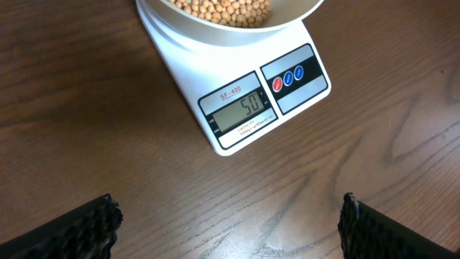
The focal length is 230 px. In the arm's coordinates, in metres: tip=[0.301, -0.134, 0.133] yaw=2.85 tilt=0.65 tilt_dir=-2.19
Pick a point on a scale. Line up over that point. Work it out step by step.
Scale: pixel (249, 85)
Spot straight below the gripper: (197, 184)
Gap right in the image ~ 0.046 m
Gap up in the image ~ 0.098 m
Image right, in the arm's axes = (cos(yaw), sin(yaw)) = (cos(2.85), sin(2.85)) = (-0.958, 0.287)
Image up, in the arm's axes = (-sin(yaw), cos(yaw)) = (-0.287, -0.958)
Move = gap right * image right + gap up * image up = 0.046 * (-0.958, 0.287) + 0.098 * (-0.287, -0.958) = (-0.072, -0.081) m
Target = tip + move = (0.301, -0.134) + (-0.072, -0.081) = (0.229, -0.215) m
Distance to move = sqrt((-0.072)**2 + (-0.081)**2) = 0.108 m
Lined up before the move (within 0.02 m)? 0.108 >= 0.02, so no
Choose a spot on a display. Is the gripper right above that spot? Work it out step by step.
Display: pixel (248, 106)
Spot straight below the gripper: (197, 184)
Gap right in the image ~ 0.045 m
Gap up in the image ~ 0.076 m
Image right, in the arm's axes = (cos(yaw), sin(yaw)) = (cos(2.85), sin(2.85)) = (-0.958, 0.287)
Image up, in the arm's axes = (-sin(yaw), cos(yaw)) = (-0.287, -0.958)
Move = gap right * image right + gap up * image up = 0.045 * (-0.958, 0.287) + 0.076 * (-0.287, -0.958) = (-0.065, -0.060) m
Target = tip + move = (0.301, -0.134) + (-0.065, -0.060) = (0.236, -0.194) m
Distance to move = sqrt((-0.065)**2 + (-0.060)**2) = 0.088 m
Lined up (within 0.02 m)? 0.088 >= 0.02, so no
